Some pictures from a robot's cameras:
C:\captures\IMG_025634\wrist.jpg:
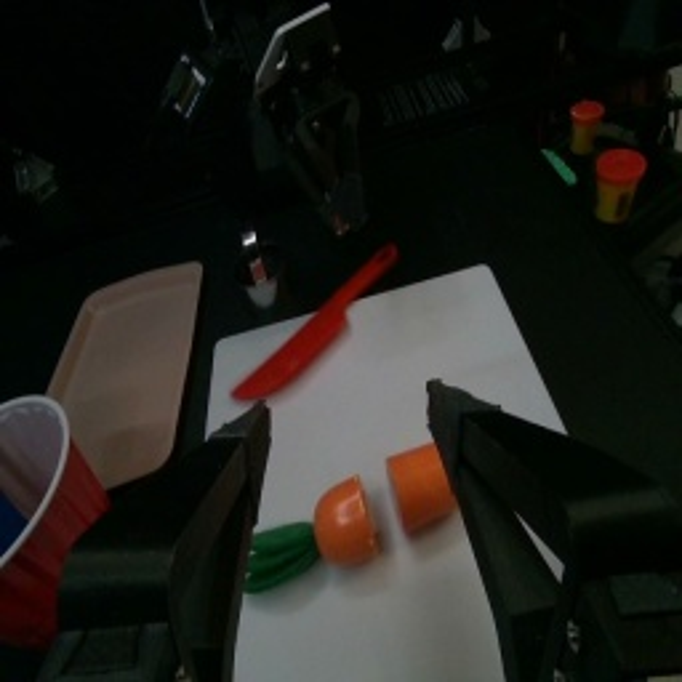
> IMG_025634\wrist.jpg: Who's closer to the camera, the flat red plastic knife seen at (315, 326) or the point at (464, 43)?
the flat red plastic knife seen at (315, 326)
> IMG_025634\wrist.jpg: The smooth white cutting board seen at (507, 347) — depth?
approximately 34 centimetres
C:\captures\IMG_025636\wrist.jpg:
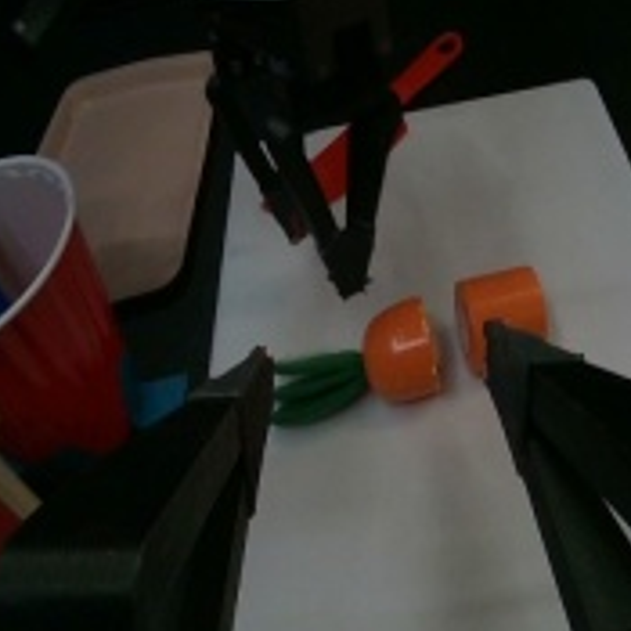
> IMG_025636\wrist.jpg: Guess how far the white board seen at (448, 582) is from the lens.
approximately 25 centimetres
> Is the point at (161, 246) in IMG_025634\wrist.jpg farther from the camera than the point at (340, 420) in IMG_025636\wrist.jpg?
yep
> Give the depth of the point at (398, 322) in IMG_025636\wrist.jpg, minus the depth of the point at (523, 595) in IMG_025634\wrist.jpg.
18 centimetres
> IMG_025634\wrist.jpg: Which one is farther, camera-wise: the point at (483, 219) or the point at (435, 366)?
the point at (483, 219)
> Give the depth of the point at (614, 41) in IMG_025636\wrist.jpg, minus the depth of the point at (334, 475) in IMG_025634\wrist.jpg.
11 centimetres
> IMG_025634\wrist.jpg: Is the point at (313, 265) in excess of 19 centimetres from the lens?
yep
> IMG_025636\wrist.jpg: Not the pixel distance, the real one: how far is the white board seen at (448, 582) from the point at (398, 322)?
approximately 9 centimetres
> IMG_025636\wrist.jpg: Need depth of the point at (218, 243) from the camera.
approximately 39 centimetres
